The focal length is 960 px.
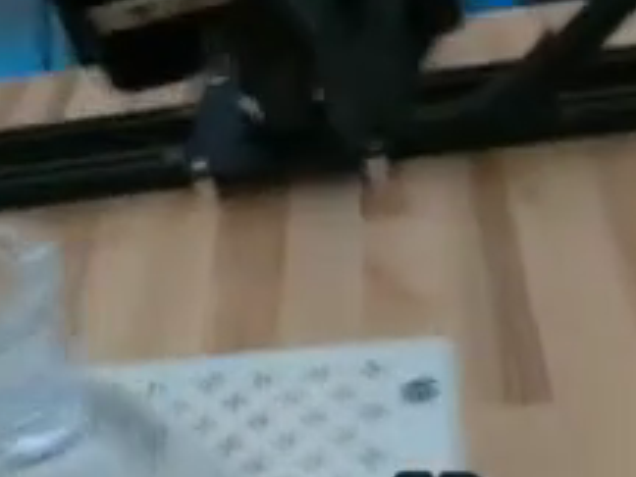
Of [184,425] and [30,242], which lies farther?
[30,242]

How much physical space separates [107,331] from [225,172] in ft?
0.437

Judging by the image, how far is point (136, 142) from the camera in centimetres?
67.4

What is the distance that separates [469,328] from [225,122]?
0.776ft

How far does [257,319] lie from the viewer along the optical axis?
54.2cm

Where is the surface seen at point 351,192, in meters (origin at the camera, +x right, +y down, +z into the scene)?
(0.023, -0.028, 0.632)

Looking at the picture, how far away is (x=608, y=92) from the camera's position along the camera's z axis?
25.77 inches

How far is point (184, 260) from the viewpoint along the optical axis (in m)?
0.598

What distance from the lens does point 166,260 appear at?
60.2 cm

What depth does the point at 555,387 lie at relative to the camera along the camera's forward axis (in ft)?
1.528

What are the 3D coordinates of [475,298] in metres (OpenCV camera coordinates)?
(0.088, 0.034, 0.529)

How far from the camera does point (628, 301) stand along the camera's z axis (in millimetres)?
508

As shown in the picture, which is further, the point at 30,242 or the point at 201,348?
the point at 30,242

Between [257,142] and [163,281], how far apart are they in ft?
0.373

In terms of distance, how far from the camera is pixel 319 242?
1.942 ft

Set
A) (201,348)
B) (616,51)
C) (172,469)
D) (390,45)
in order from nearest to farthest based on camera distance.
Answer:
(172,469)
(390,45)
(201,348)
(616,51)

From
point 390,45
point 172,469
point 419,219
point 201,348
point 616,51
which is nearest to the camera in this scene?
point 172,469

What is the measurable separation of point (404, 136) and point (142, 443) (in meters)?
0.404

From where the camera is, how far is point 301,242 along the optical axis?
1.949ft

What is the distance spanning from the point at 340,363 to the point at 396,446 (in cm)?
3.8

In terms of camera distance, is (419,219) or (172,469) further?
(419,219)

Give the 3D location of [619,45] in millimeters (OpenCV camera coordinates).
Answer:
(218, -137, 700)
